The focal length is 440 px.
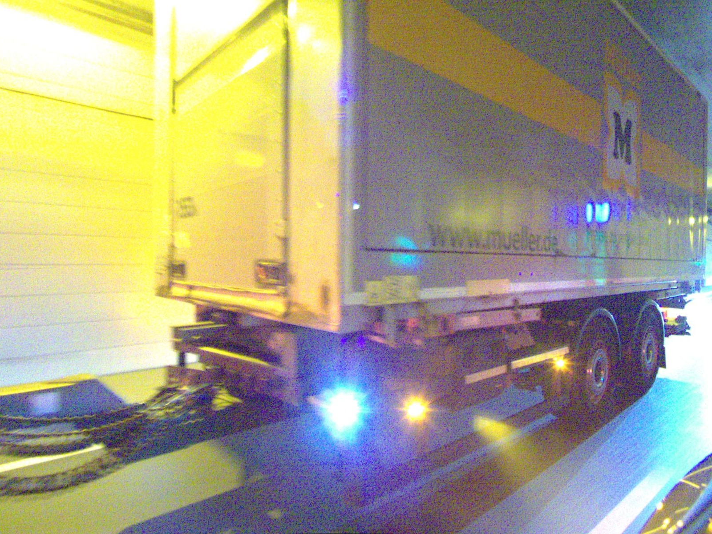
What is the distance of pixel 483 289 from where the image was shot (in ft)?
9.11

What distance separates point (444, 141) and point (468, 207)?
42cm

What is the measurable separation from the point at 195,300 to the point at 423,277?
1662 mm

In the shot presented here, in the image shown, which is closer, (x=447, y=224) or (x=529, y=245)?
(x=447, y=224)

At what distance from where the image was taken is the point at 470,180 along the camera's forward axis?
269cm

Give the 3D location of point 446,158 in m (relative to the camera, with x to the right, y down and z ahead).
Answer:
(0.51, -0.59, 2.51)

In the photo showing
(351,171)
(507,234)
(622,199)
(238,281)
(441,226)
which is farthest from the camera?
(622,199)

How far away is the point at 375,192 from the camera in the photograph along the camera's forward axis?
205 centimetres

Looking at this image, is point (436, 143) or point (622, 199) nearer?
point (436, 143)

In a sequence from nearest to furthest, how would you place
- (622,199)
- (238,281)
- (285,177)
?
(285,177), (238,281), (622,199)

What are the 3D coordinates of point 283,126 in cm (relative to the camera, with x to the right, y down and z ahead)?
(-38, -71, 230)

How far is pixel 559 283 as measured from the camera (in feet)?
11.2

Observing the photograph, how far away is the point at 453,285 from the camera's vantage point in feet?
8.47

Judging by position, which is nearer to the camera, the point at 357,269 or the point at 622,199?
the point at 357,269

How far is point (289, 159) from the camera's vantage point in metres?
2.23

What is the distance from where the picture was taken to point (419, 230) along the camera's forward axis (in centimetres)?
241

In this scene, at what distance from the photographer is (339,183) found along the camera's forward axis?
6.33ft

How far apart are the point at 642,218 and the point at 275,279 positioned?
4330 mm

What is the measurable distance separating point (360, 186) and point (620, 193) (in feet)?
11.1

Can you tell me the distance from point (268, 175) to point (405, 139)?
751mm

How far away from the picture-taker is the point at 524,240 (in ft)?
9.93

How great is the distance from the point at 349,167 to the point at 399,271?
0.54 meters

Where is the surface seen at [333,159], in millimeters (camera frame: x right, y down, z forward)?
(-102, -463, 1959)
